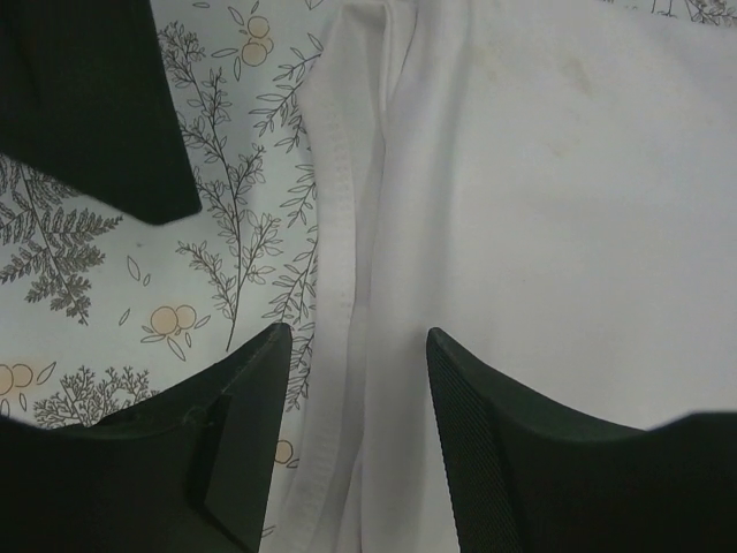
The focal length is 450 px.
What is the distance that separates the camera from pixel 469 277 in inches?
6.71

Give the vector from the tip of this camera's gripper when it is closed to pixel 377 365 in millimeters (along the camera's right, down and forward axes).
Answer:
(8, 13, 18)

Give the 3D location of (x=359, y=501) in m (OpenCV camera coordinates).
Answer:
(0.000, 0.087, 0.178)

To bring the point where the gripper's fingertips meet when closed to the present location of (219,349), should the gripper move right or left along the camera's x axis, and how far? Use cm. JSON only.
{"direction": "left", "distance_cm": 5.1}

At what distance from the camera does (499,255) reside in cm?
17.4

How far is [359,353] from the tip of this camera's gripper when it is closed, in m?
0.03

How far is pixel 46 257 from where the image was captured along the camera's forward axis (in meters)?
0.16

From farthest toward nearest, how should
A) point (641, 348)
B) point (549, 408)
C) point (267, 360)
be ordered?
1. point (641, 348)
2. point (267, 360)
3. point (549, 408)

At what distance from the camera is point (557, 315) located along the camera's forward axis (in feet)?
0.59

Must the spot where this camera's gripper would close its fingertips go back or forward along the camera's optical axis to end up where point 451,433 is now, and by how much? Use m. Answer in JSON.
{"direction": "back", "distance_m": 0.048}

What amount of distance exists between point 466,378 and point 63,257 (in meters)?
0.15

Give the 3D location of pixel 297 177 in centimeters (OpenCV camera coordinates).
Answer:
(-2.4, -3.9, 17.2)

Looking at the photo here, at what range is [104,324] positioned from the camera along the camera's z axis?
0.533 ft

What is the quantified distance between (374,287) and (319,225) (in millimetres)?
32

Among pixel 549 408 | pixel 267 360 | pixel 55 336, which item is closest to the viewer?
pixel 549 408

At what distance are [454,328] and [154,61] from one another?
12.7 centimetres

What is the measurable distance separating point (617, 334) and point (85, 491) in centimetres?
19.2

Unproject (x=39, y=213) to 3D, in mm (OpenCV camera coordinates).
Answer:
(-114, -24, 159)

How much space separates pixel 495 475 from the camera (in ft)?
0.23

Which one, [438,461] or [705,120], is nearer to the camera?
[438,461]

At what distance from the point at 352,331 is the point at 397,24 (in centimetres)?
11.7

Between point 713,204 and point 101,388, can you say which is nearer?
point 101,388

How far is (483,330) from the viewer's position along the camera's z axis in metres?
0.17

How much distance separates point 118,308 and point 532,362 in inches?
6.22

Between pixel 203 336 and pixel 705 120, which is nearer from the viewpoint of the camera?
pixel 203 336

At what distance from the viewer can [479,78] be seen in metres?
0.17

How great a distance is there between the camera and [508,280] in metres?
0.17
